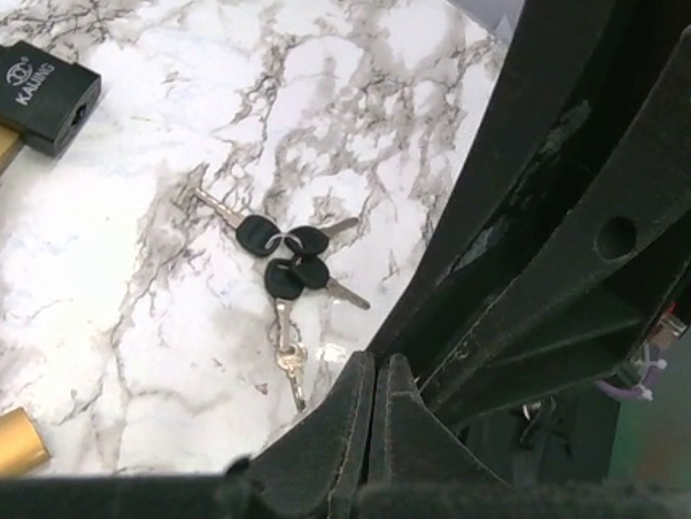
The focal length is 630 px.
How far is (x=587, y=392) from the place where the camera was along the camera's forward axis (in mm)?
484

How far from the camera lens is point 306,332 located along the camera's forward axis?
0.414 metres

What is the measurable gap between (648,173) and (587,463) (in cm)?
39.8

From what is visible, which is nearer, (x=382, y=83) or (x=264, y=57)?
(x=264, y=57)

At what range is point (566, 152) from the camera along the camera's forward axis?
13.9 centimetres

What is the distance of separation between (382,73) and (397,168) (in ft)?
0.294

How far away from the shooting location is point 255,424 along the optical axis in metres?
0.379

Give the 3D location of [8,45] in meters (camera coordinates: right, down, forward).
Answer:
(-0.204, -0.130, 0.410)

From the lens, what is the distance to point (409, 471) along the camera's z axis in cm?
7.9

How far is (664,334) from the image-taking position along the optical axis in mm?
169

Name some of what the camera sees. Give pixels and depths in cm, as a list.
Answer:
- black padlock [34, 87]: 37.8 cm

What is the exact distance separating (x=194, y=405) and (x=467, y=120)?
33.6cm

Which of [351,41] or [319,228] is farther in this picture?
[351,41]

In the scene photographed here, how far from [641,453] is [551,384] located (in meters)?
0.383

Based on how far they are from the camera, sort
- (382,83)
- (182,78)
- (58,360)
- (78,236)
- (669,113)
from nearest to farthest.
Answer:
(669,113) → (58,360) → (78,236) → (182,78) → (382,83)

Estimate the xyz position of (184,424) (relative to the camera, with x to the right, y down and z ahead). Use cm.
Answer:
(-9.1, 9.4, 36.3)

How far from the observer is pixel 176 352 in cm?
37.7

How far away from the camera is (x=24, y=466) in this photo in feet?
1.043
